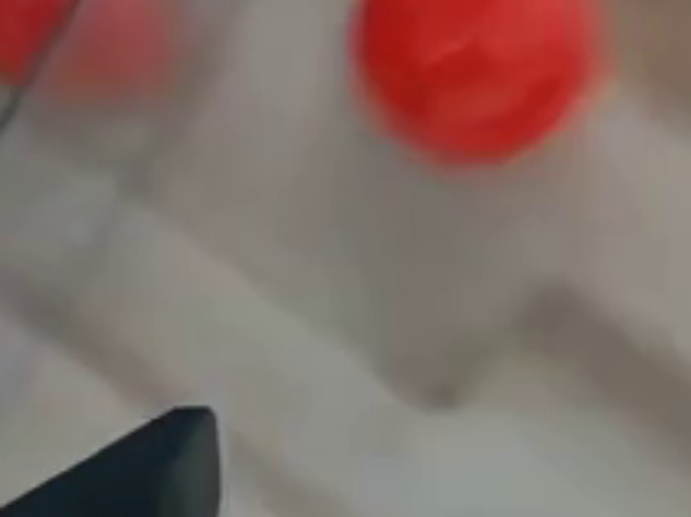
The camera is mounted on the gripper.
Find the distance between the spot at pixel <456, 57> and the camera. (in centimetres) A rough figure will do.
22 centimetres
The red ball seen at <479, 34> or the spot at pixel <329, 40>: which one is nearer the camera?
the red ball seen at <479, 34>
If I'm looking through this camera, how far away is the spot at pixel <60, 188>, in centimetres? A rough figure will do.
28 centimetres
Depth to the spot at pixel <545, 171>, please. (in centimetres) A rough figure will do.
25 centimetres
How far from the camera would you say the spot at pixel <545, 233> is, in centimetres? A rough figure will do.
25 centimetres
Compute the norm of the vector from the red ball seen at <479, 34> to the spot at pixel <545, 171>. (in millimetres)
49 millimetres
